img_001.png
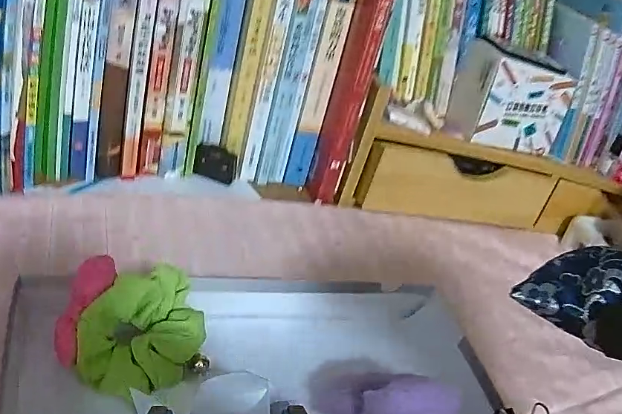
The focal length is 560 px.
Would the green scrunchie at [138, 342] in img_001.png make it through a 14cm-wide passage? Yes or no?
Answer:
Yes.
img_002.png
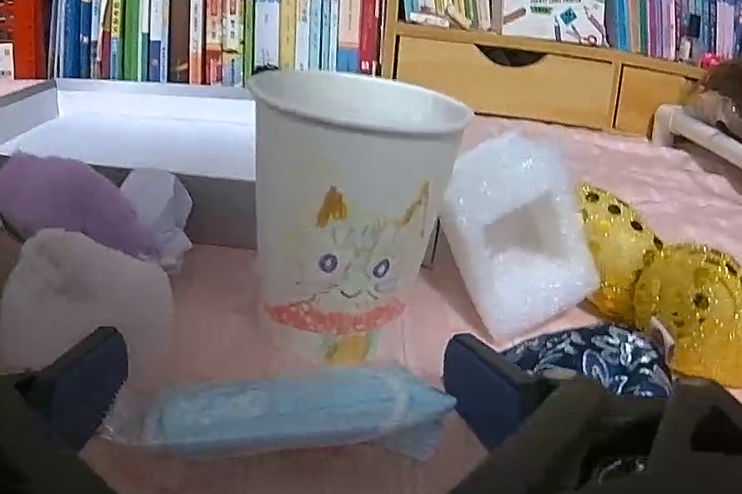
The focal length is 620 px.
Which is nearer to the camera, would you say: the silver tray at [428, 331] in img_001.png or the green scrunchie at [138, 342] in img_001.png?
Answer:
The green scrunchie.
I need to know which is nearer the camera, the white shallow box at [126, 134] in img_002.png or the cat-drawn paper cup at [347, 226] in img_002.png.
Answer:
The cat-drawn paper cup.
